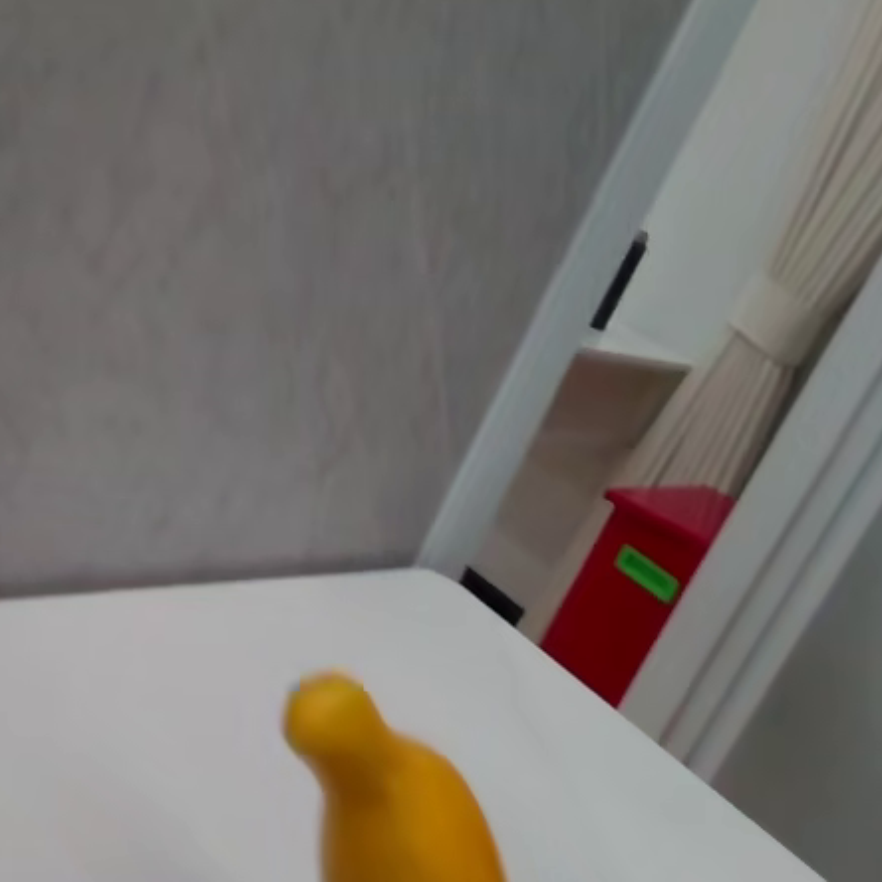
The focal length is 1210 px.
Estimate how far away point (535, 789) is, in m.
0.61
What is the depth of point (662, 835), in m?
0.61
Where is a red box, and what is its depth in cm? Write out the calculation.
Location: (638, 587)
Endpoints: (588, 555), (675, 603)
Size in pixels = √((675 − 588)² + (603 − 555)²) = 99 px
True size ≈ 12.6 cm
Depth = focal length × true size / size in pixels = 1210 × 12.6 / 99 = 154.0 cm
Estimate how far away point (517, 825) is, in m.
0.57
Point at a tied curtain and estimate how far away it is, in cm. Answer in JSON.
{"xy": [825, 229], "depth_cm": 178.7}
